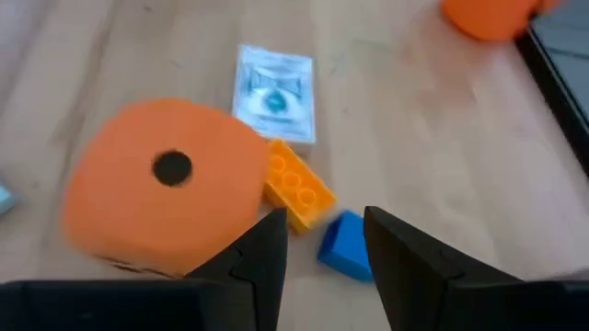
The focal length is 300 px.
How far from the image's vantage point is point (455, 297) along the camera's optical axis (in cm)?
5.4

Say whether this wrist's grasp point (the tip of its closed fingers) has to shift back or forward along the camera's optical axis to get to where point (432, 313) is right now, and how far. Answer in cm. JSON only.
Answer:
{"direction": "back", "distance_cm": 4.8}

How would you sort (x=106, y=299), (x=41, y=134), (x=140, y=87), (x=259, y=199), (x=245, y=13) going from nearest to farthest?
(x=106, y=299)
(x=259, y=199)
(x=41, y=134)
(x=140, y=87)
(x=245, y=13)

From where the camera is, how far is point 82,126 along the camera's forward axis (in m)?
0.210

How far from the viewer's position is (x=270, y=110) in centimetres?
23.3

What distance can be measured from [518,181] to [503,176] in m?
0.017

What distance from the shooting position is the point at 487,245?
25.1 centimetres

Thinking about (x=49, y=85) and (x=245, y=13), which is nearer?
(x=49, y=85)

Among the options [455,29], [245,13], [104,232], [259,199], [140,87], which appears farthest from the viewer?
[455,29]

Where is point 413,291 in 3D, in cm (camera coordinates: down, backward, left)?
(2.9, -6.8, -2.7)

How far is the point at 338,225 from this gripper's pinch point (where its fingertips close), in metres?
0.090

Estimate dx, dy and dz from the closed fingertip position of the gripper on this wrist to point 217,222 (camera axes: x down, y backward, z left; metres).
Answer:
(0.005, -0.016, 0.043)

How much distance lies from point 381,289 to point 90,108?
23.3 cm

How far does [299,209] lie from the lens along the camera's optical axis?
20.0 cm

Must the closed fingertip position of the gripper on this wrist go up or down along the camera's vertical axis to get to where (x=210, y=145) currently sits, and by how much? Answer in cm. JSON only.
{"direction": "up", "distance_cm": 2.9}

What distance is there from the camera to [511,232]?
0.263 m

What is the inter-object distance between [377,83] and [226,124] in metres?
0.206

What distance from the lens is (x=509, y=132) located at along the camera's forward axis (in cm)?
32.5

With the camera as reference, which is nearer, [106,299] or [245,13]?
[106,299]

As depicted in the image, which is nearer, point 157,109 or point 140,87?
point 157,109

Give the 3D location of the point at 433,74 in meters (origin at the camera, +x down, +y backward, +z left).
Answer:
(-0.105, -0.336, -0.157)

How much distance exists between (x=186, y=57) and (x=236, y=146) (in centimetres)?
15.8

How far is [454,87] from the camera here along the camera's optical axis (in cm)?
33.5

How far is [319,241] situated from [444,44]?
30.8 cm

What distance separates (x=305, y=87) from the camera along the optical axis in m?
0.253

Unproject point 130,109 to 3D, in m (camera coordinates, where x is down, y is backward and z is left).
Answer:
(-0.028, -0.143, 0.080)

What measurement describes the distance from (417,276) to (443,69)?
0.344 metres
